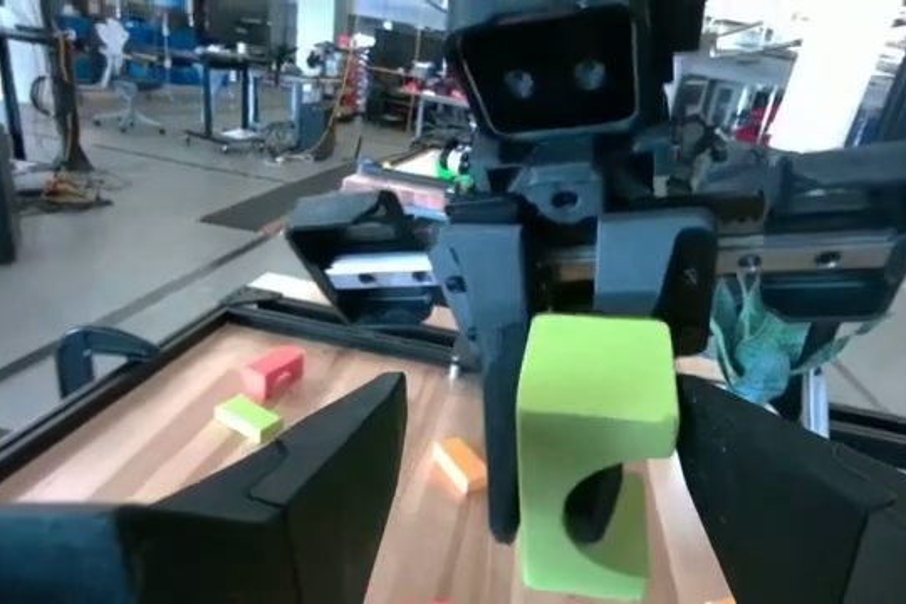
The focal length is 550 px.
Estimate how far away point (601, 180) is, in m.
0.153
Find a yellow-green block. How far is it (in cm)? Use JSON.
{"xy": [598, 391], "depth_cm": 10.2}
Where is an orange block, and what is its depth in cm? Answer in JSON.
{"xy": [463, 467], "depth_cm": 51.0}
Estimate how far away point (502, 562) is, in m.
0.434
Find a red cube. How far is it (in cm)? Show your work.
Position in the image: (272, 371)
Edges: (245, 390), (303, 355)
Apparent span = √((303 - 245)² + (390 - 355)²) = 68 px
True span ≈ 7.0 cm
Distance = focal length × true span / apparent span = 550 × 7.0 / 68 = 56.6 cm
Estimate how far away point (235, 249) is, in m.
3.441
